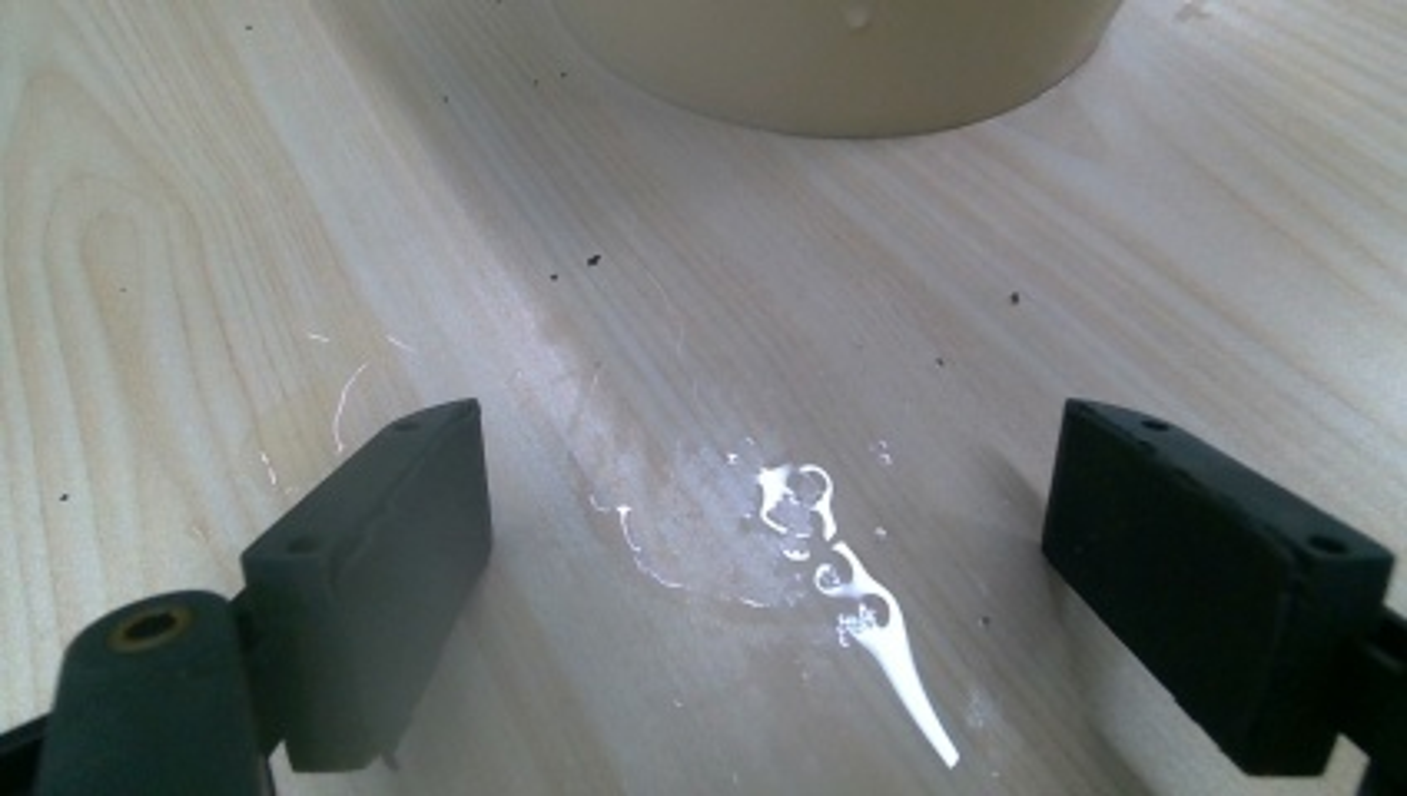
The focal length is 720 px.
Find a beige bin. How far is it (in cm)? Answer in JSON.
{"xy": [814, 67], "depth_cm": 12.9}
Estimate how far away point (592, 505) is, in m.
0.106
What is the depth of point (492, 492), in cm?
10.7
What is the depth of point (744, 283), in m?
0.125
